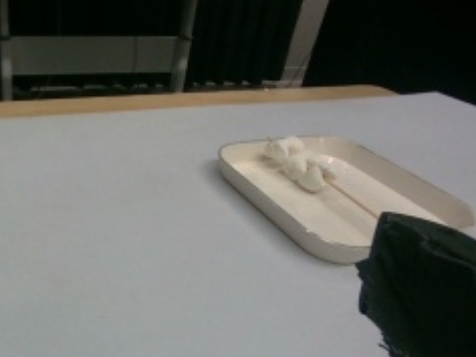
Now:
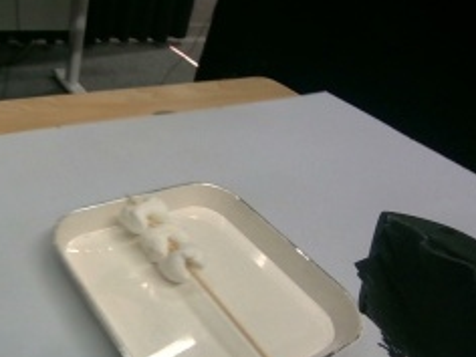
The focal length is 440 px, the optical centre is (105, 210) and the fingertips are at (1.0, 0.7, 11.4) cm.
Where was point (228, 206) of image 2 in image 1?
[350, 152]
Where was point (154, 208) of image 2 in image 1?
[292, 143]
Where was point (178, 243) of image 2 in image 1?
[314, 162]
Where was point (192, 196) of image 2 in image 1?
[319, 147]
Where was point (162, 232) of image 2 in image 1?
[300, 157]
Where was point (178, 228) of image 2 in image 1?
[313, 154]
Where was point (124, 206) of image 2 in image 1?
[267, 144]
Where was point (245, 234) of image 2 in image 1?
[365, 172]
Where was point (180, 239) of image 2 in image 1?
[315, 160]
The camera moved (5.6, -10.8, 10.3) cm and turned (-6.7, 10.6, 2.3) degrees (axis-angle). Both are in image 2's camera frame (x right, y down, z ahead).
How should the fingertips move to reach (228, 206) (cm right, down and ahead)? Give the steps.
Match in image 1: (350, 152)
Lens distortion: small
With the camera's turn undone = (350, 152) rotated by (6.7, -10.6, -2.3) degrees = (253, 98)
Disparity in y = 98 − 206 = -108 px
Pixels from centre = 98 − 210 = -112 px
Depth = (focal length × move down − pixels from centre × move ahead) / disparity = (440 × (-10.8) − (-112) × 10.3) / (-108) = (-4752 − (-1153.6)) / (-108) = -3598.4 / (-108) = 33.3 cm
Right of the camera = (x − centre x) × depth / focal length = (228 − 105) × 33.3 / 440 = 9.3 cm
Down from the camera = (y − centre y) × depth / focal length = (206 − 210) × 33.3 / 440 = -0.3 cm
Offset = (right, down, depth) − fingertips = (9.3, -0.3, 33.3) − (1.0, 0.7, 11.4) = (8.3, -1.0, 21.9) cm
Between the fingers? no
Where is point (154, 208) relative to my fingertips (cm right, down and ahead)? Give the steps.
Match in image 1: (292, 143)
Lens distortion: small
With the camera's turn undone = (292, 143) rotated by (6.7, -10.6, -2.3) degrees = (202, 89)
Disparity in y = 89 − 208 = -119 px
Pixels from centre = 89 − 210 = -121 px
Depth = (focal length × move down − pixels from centre × move ahead) / disparity = (440 × (-10.8) − (-121) × 10.3) / (-119) = (-4752 − (-1246.3)) / (-119) = -3505.7 / (-119) = 29.5 cm
Right of the camera = (x − centre x) × depth / focal length = (154 − 105) × 29.5 / 440 = 3.3 cm
Down from the camera = (y − centre y) × depth / focal length = (208 − 210) × 29.5 / 440 = -0.1 cm
Offset = (right, down, depth) − fingertips = (3.3, -0.1, 29.5) − (1.0, 0.7, 11.4) = (2.3, -0.8, 18.1) cm
Between the fingers? no
